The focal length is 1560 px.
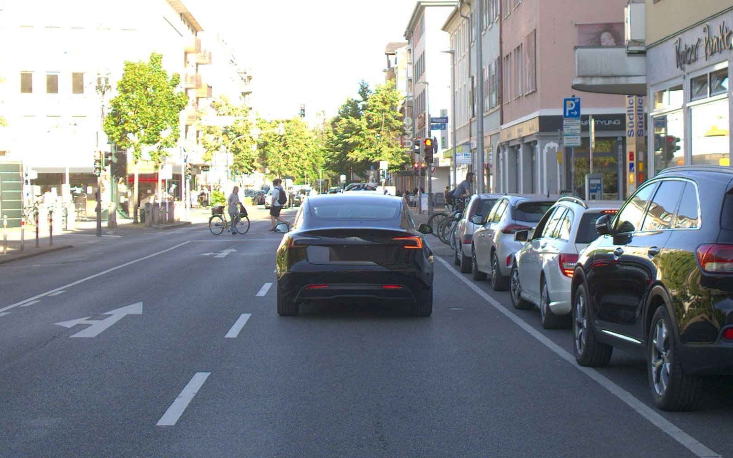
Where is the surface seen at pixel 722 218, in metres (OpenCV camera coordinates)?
(2.30, -0.07, 10.10)

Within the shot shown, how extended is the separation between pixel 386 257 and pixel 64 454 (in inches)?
351

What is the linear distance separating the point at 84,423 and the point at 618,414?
3.61 meters

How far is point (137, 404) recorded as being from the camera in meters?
11.2

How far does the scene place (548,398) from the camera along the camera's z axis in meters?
11.6

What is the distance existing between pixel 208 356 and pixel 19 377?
189cm

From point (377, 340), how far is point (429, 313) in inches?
83.1

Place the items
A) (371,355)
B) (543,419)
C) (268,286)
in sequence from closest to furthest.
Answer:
(543,419) → (371,355) → (268,286)

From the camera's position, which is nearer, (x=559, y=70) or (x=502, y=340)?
(x=502, y=340)

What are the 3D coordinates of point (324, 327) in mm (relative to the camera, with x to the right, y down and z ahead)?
(-467, 1091, 17514)

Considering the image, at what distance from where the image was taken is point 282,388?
12.2 meters

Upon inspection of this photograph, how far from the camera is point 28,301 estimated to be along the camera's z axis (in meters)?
22.1

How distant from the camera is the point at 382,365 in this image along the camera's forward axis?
13727 millimetres

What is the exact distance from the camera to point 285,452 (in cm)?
910

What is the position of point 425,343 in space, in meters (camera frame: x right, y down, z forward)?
(0.60, 1.14, 15.75)

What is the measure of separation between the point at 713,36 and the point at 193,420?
68.2ft

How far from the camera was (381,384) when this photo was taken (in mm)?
12323

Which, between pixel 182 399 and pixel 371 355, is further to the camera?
pixel 371 355

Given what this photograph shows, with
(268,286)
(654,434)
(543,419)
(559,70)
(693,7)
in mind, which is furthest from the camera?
(559,70)

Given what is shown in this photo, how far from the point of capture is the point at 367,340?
52.8 feet

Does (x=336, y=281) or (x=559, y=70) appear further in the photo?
(x=559, y=70)

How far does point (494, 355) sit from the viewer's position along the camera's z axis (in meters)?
14.7

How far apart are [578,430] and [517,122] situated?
55156 mm
